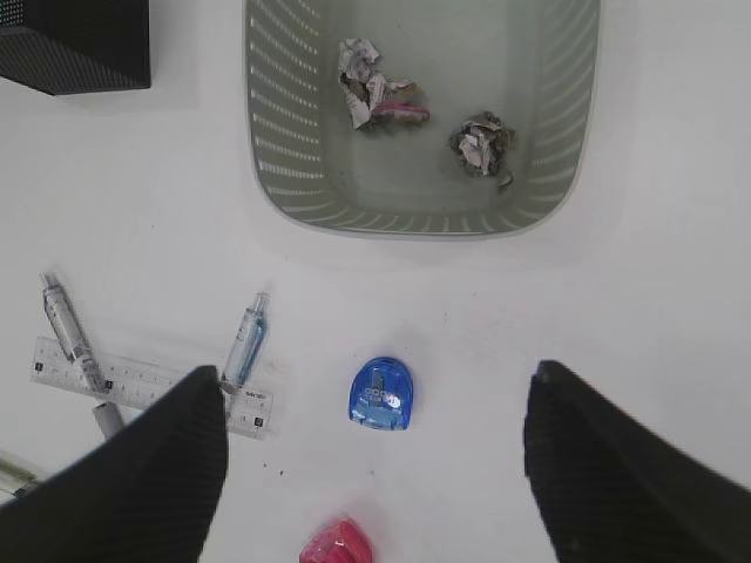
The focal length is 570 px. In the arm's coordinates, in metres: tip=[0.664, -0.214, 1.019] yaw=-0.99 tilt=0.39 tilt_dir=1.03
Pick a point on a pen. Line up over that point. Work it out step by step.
Pen: pixel (59, 307)
Going straight down, the gripper lands at: (432, 272)
Error right in the image ≈ -0.240 m
Error up in the image ≈ -0.024 m
Image right, in the arm's axes = (cos(yaw), sin(yaw)) = (cos(-0.99), sin(-0.99)) = (0.549, -0.836)
Image up, in the arm's axes = (-sin(yaw), cos(yaw)) = (0.836, 0.549)
Move = error right · image right + error up · image up = -0.240 · (0.549, -0.836) + (-0.024) · (0.836, 0.549) = (-0.152, 0.187) m
Target = tip + move = (0.664, -0.214) + (-0.152, 0.187) = (0.512, -0.027) m
Distance to move = √((-0.152)² + 0.187²) = 0.241 m
Lined up already (within 0.02 m)? 0.241 ≥ 0.02, so no
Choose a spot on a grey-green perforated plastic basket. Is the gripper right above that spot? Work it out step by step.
Grey-green perforated plastic basket: pixel (518, 59)
Going straight down, the gripper lands at: (432, 272)
Error right in the image ≈ 0.049 m
Error up in the image ≈ 0.123 m
Image right, in the arm's axes = (cos(yaw), sin(yaw)) = (cos(-0.99), sin(-0.99)) = (0.549, -0.836)
Image up, in the arm's axes = (-sin(yaw), cos(yaw)) = (0.836, 0.549)
Move = error right · image right + error up · image up = 0.049 · (0.549, -0.836) + 0.123 · (0.836, 0.549) = (0.130, 0.027) m
Target = tip + move = (0.664, -0.214) + (0.130, 0.027) = (0.794, -0.187) m
Distance to move = √(0.130² + 0.027²) = 0.133 m
Lined up (within 0.02 m)? 0.133 ≥ 0.02, so no
